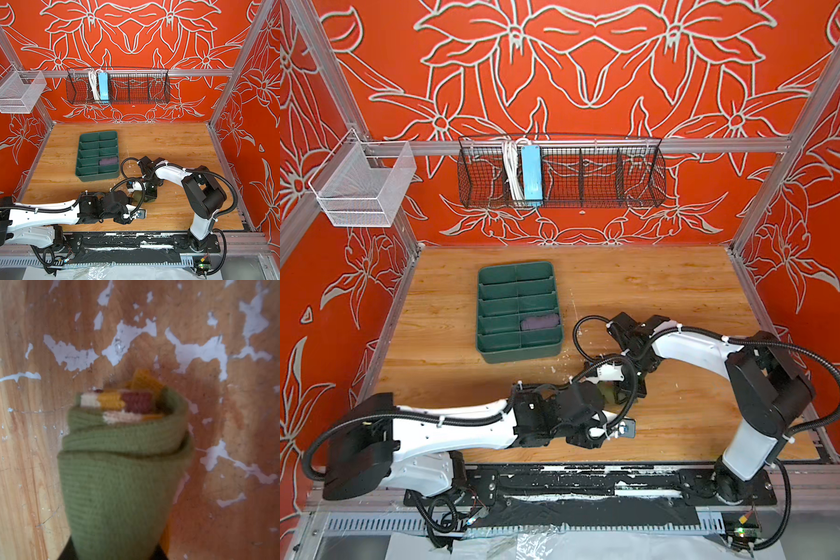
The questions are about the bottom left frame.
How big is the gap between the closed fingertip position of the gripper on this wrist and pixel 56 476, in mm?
49

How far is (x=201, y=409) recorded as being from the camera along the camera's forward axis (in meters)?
0.093

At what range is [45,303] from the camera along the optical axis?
8.7 cm

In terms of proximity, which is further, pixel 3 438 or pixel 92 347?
pixel 3 438

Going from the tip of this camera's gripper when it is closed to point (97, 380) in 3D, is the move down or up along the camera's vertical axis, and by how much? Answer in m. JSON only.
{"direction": "up", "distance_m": 0.071}

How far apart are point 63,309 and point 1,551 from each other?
0.214 m

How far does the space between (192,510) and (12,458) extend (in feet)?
0.451

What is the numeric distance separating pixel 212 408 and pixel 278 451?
37 mm

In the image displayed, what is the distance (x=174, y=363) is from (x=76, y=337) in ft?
0.197

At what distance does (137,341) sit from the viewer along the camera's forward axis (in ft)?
0.288

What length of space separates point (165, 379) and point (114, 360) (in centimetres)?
3.1

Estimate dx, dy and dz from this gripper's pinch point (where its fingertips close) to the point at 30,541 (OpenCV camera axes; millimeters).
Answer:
(-81, 55, 36)

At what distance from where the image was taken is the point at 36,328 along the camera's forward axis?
0.297ft

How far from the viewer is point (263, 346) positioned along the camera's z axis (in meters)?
0.084

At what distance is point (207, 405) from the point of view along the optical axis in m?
0.092

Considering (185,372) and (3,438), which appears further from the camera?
(3,438)

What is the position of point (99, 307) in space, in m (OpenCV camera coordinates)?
(-0.023, -0.060, 0.085)

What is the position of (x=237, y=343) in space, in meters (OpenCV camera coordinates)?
(0.046, -0.035, 0.085)

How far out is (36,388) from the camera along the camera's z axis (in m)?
0.099

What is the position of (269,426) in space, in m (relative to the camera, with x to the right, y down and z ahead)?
(0.063, 0.003, 0.092)

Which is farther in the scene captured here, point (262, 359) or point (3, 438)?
point (3, 438)

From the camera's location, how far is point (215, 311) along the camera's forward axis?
82mm

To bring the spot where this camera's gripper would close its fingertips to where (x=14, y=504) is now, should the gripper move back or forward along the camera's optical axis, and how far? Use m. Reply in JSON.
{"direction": "forward", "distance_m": 0.029}

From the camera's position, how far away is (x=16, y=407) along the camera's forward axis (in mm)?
103

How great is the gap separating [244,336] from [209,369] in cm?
2.0
